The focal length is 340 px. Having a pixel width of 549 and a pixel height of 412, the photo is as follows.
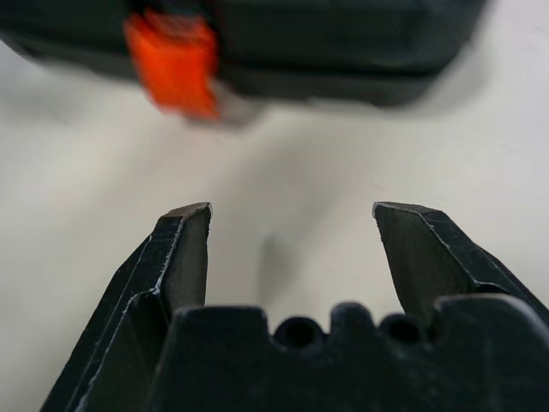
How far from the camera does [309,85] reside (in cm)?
14.6

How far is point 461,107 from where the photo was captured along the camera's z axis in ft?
0.511

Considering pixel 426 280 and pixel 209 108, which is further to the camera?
pixel 209 108

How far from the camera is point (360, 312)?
61 mm

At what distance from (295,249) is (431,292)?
0.222 feet

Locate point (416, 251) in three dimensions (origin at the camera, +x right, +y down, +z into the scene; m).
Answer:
(0.035, 0.011, 0.080)

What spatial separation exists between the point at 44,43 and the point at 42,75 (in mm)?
24

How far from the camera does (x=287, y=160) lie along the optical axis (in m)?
0.152

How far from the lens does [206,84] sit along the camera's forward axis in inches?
5.36

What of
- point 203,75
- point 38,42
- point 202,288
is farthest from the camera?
point 38,42

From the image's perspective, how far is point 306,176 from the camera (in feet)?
0.483

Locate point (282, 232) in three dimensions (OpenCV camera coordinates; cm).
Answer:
(0.5, 1.2, 13.8)

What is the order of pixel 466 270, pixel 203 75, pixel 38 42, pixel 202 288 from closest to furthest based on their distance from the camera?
pixel 466 270 → pixel 202 288 → pixel 203 75 → pixel 38 42

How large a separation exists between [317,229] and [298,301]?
0.097ft

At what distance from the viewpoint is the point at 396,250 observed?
0.301ft

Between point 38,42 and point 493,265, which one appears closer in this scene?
point 493,265

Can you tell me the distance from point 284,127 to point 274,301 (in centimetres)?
8.0

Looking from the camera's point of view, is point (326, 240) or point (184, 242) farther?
point (326, 240)

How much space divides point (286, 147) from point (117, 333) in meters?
0.115

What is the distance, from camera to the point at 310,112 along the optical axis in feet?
0.533

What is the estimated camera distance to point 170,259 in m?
0.068

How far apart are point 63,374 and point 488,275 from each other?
7.5cm

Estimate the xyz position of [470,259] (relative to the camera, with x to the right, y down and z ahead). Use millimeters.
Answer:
(39, 11, 65)
